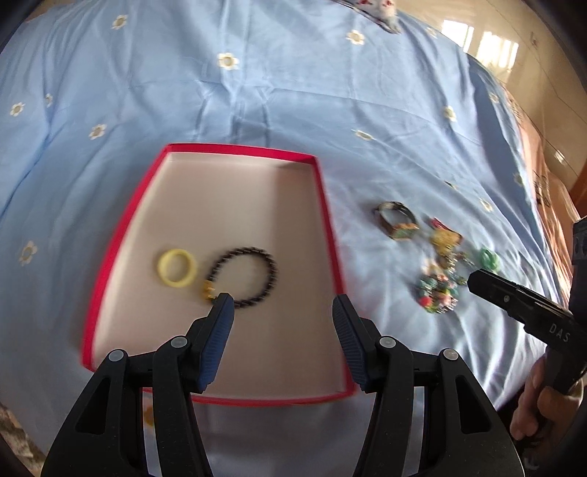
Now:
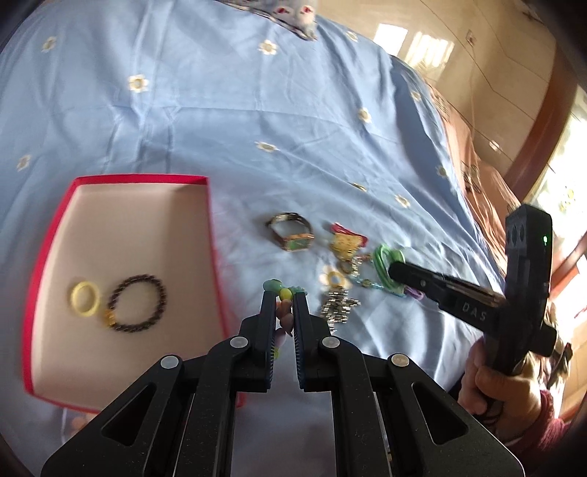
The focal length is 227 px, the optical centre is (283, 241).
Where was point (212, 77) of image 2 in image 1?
[304, 61]
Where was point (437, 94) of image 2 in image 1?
[511, 98]
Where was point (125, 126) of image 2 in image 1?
[215, 102]
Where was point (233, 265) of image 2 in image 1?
[345, 246]
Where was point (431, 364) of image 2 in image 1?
[504, 369]
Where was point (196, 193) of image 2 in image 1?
[304, 172]
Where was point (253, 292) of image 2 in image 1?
[367, 276]
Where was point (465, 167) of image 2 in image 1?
[536, 177]
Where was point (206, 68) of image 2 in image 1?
[297, 52]
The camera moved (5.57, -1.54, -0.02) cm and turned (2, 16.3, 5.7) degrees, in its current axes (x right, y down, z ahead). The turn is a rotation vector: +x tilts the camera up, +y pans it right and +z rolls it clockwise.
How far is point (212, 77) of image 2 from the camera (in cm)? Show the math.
Match in image 1: (304, 61)
Lens distortion: too large to triangulate
Depth by eye ≈ 39.7 cm
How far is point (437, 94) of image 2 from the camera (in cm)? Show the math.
Match in image 1: (511, 98)
Lens distortion: too large to triangulate
Depth by eye ≈ 69.8 cm
